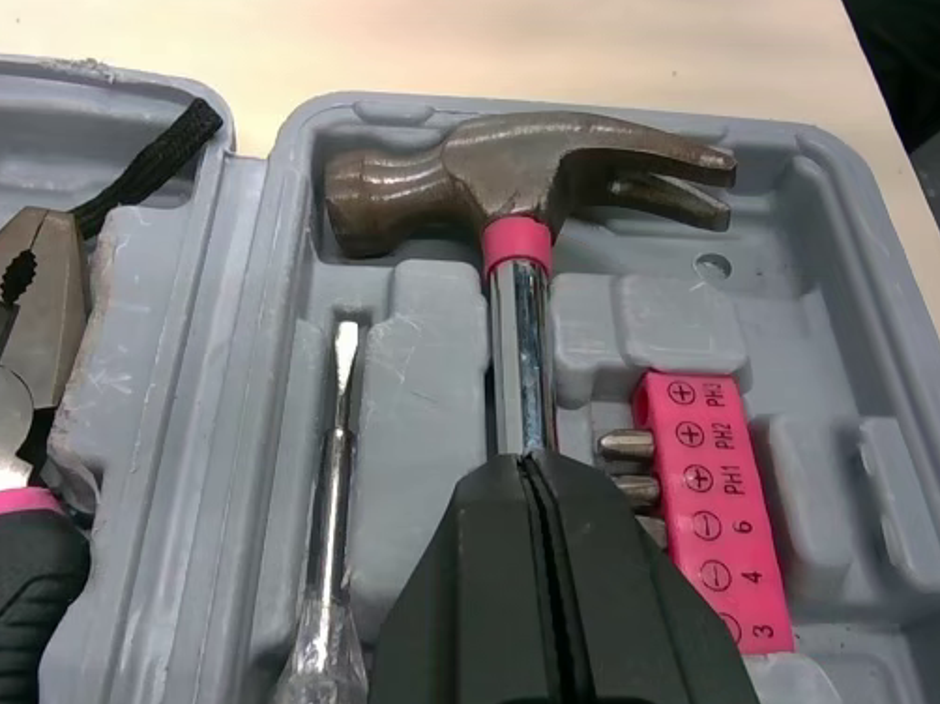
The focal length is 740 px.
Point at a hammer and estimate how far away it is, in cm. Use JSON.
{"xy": [510, 175], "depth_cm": 13.3}
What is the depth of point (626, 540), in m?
0.073
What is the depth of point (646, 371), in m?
0.118
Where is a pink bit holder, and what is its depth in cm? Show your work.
Location: (714, 502)
Edge pixels: (680, 375), (744, 652)
Size in pixels = √((744 − 680)² + (652 − 375)²) = 284 px
Actual size ≈ 4.3 cm
Depth = focal length × actual size / size in pixels = 740 × 4.3 / 284 = 11.2 cm
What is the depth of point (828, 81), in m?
0.177
